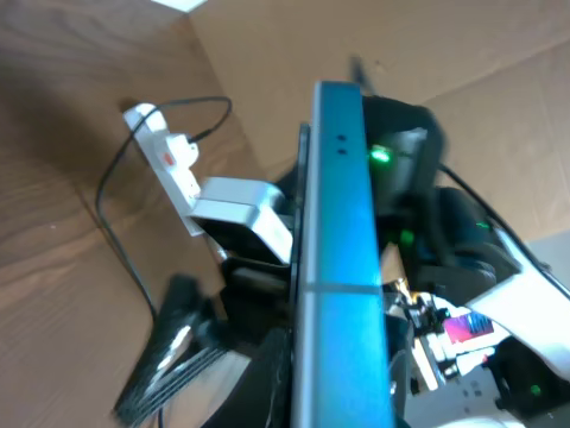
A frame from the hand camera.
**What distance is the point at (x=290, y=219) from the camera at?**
17.5 centimeters

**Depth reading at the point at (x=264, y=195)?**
16.3 centimeters

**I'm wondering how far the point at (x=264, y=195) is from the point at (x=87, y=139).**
40.5 centimeters

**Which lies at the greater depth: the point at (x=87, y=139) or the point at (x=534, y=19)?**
the point at (x=534, y=19)

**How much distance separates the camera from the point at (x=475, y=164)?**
88.6 centimeters

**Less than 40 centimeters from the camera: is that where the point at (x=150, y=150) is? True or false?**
false

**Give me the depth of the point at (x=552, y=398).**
35.2 centimeters

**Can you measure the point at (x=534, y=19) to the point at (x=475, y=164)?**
31.5 centimeters

